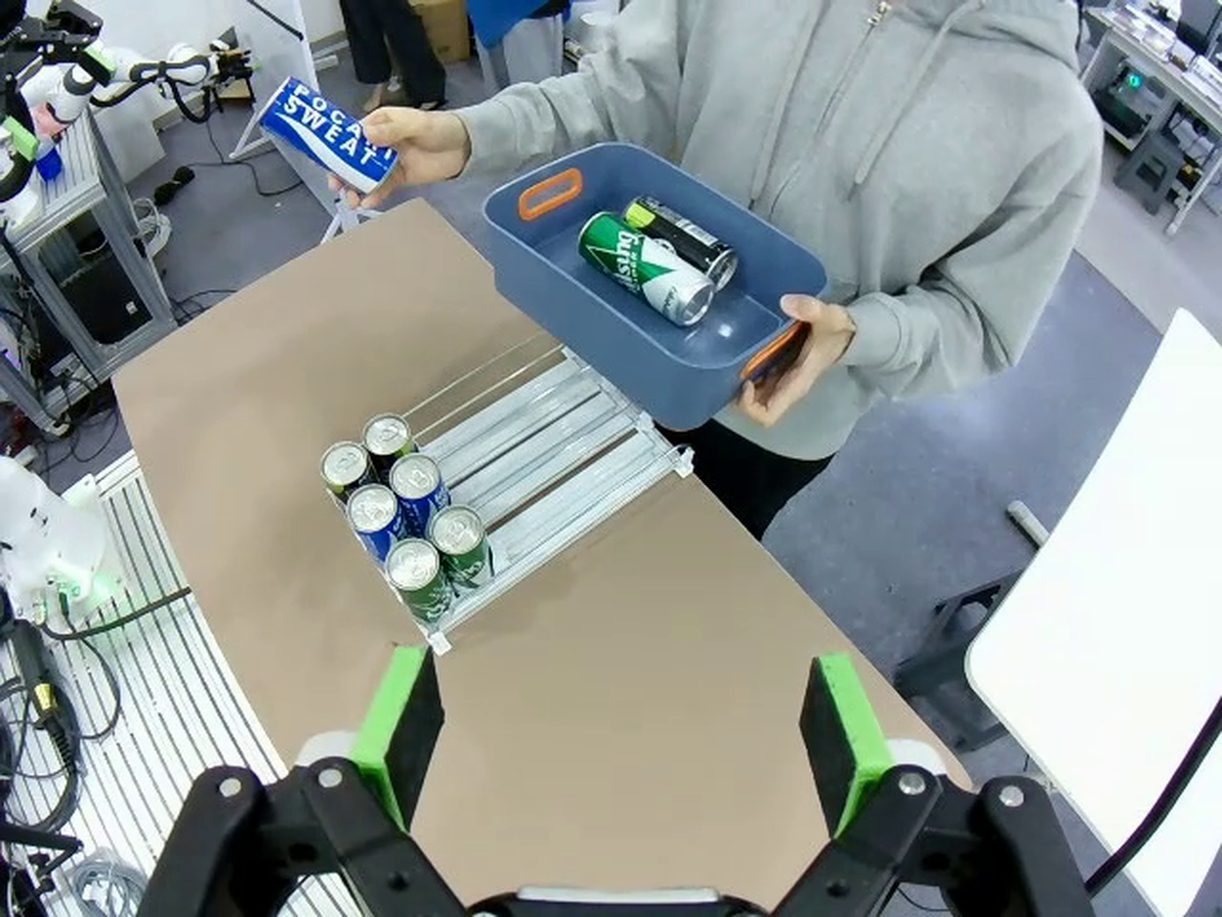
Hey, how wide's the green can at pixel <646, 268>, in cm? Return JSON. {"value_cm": 5.7}
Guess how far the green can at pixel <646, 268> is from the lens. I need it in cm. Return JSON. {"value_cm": 60.0}
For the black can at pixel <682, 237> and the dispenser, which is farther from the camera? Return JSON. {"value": "dispenser"}
